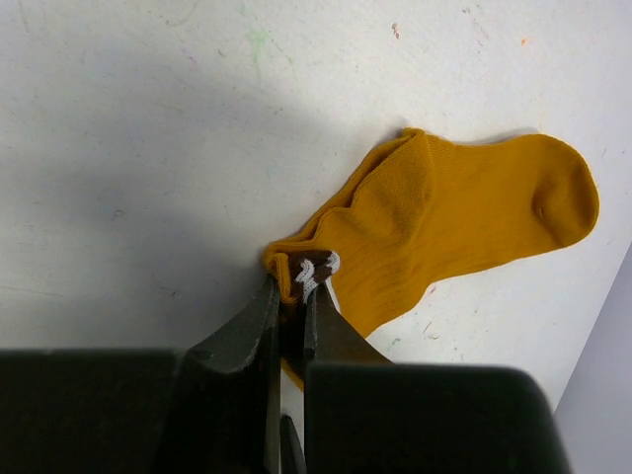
What's the depth to the spot at [92, 256]? Roughly is fine. Answer in a sentence.
I'd estimate 0.11 m.
What's the depth to the spot at [187, 241]? Roughly is fine. Answer in a sentence.
I'd estimate 0.13 m.
What's the depth to the spot at [218, 37]? Roughly is fine. Answer in a sentence.
I'd estimate 0.11 m.
